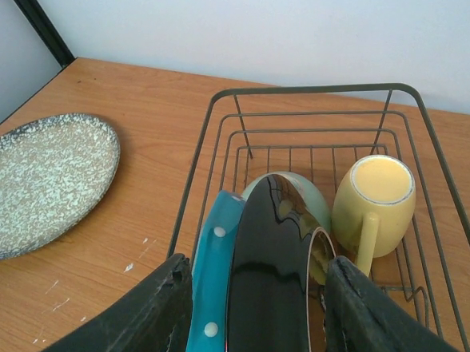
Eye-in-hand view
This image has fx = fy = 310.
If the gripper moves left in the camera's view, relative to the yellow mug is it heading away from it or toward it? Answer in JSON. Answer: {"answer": "away from it"}
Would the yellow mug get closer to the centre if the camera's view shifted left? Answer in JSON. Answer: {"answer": "no"}
